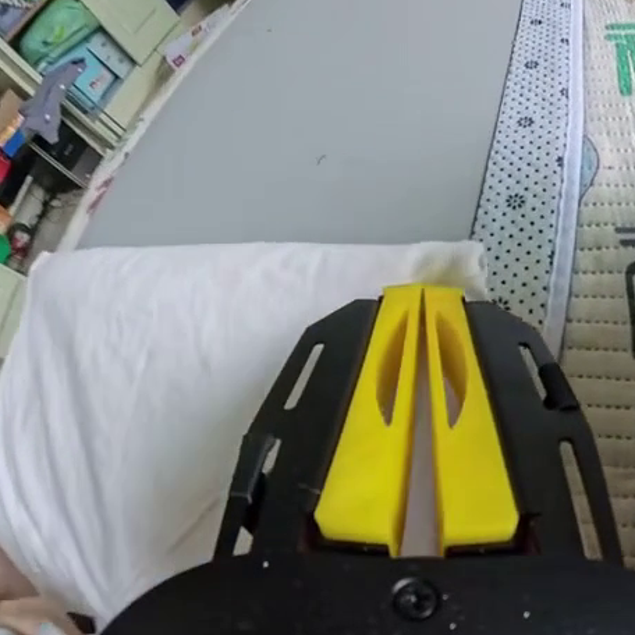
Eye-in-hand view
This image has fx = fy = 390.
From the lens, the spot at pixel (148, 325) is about 29cm away.
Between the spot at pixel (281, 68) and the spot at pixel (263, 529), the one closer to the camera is the spot at pixel (263, 529).
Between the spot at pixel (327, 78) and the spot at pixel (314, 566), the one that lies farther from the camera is the spot at pixel (327, 78).
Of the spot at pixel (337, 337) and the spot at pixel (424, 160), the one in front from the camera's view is the spot at pixel (337, 337).
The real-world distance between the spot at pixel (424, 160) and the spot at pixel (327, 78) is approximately 18cm.
